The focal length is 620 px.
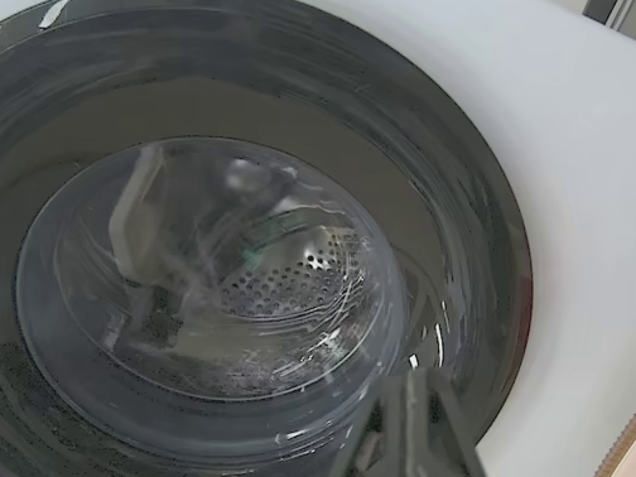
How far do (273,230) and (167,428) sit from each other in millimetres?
226

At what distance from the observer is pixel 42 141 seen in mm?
469

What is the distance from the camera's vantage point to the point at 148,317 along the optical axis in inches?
23.19

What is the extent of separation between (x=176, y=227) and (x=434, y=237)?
21.9cm

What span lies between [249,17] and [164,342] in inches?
12.02

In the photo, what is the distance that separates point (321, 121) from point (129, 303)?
0.24 metres

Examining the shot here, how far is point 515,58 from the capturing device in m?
0.47

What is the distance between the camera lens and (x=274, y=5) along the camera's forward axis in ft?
1.44

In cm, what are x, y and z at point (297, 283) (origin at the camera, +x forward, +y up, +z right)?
(58.4, -4.1, -1.9)

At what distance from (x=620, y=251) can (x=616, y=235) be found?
0.02 m

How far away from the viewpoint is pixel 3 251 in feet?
1.67

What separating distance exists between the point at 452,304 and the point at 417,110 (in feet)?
0.55

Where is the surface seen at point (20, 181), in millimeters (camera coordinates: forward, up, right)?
(482, 38, -208)

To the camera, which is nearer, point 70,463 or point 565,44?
point 565,44

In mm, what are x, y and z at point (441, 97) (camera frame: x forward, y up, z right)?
(461, 100, 89)

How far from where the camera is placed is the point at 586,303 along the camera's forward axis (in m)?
0.56

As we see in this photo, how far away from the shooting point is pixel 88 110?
462 millimetres

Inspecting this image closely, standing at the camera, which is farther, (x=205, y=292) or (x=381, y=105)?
(x=205, y=292)

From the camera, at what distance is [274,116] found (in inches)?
18.62

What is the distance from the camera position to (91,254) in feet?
1.79
